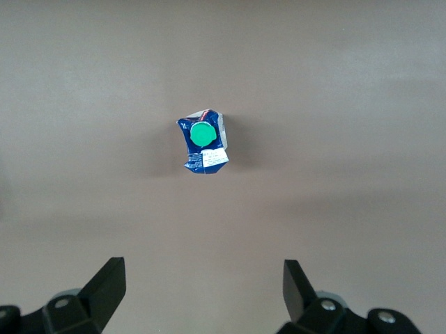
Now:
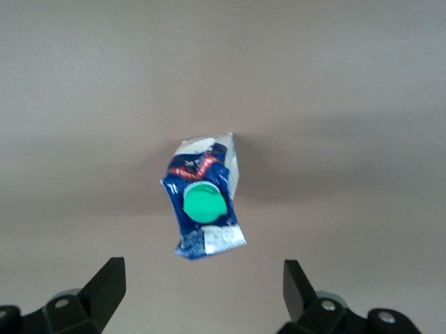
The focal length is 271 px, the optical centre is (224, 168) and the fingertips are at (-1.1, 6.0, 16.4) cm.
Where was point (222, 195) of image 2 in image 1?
[214, 128]
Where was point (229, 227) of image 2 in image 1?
[218, 149]
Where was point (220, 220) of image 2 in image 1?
[213, 144]
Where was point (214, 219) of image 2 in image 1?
[209, 143]
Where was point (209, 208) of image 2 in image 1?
[206, 136]
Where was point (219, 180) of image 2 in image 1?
[212, 121]
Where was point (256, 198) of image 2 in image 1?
[241, 163]
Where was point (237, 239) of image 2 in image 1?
[223, 157]
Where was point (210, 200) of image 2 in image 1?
[206, 130]
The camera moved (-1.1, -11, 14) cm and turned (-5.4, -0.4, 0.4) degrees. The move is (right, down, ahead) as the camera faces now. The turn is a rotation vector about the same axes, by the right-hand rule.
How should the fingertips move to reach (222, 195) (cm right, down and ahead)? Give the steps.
In image 1: (214, 128)
Lens distortion: small
Without the rotation = (214, 128) rotated by (5.4, 0.4, -0.4) degrees = (215, 102)
Shift in y = 102 - 195 = -93 px
Pixels from centre = 102 - 168 = -66 px
Depth = (focal length · move down - pixels from centre · move ahead) / shift = (271 · (-11) - (-66) · 14) / (-93) = (-2981 - (-924)) / (-93) = -2057 / (-93) = 22.1 cm
Right of the camera = (x - centre x) · depth / focal length = (222 - 224) · 22.1 / 271 = -0.2 cm
Down from the camera = (y - centre y) · depth / focal length = (195 - 168) · 22.1 / 271 = 2.2 cm
From the fingertips = (right, down, depth) - fingertips = (-0.2, 2.2, 22.1) - (-1.1, 6.0, 16.4) = (0.9, -3.8, 5.7) cm
Between the fingers? no
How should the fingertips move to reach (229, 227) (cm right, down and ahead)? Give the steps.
In image 1: (218, 149)
Lens distortion: small
Without the rotation = (218, 149) rotated by (5.4, 0.4, -0.4) degrees = (220, 123)
Shift in y = 123 - 227 = -104 px
Pixels from centre = 123 - 168 = -45 px
Depth = (focal length · move down - pixels from centre · move ahead) / shift = (271 · (-11) - (-45) · 14) / (-104) = (-2981 - (-630)) / (-104) = -2351 / (-104) = 22.6 cm
Right of the camera = (x - centre x) · depth / focal length = (229 - 224) · 22.6 / 271 = 0.4 cm
Down from the camera = (y - centre y) · depth / focal length = (227 - 168) · 22.6 / 271 = 4.9 cm
From the fingertips = (right, down, depth) - fingertips = (0.4, 4.9, 22.6) - (-1.1, 6.0, 16.4) = (1.5, -1.1, 6.2) cm
Between the fingers? no
